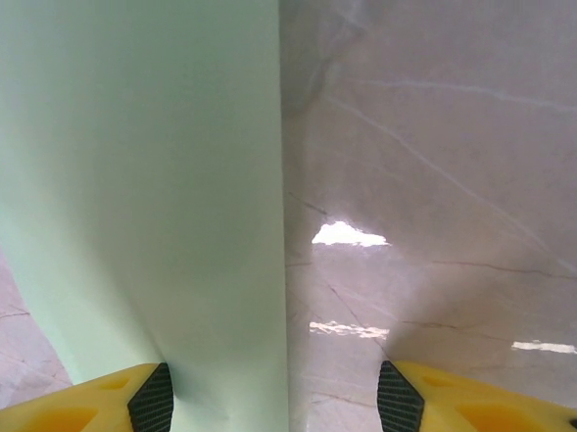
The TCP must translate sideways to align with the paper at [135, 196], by 2.9cm to the left.
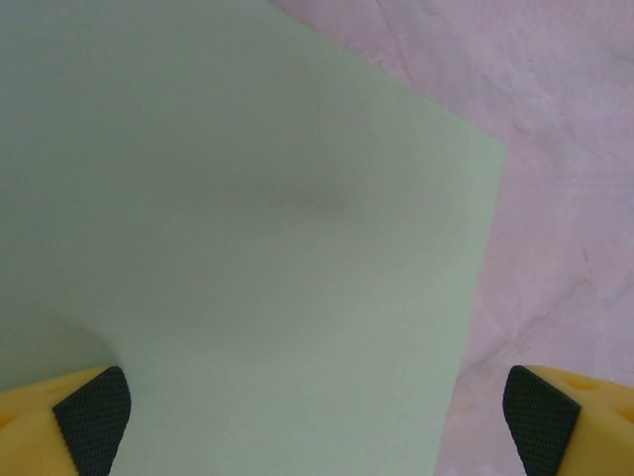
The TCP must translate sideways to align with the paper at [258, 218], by 1.6cm to the left.
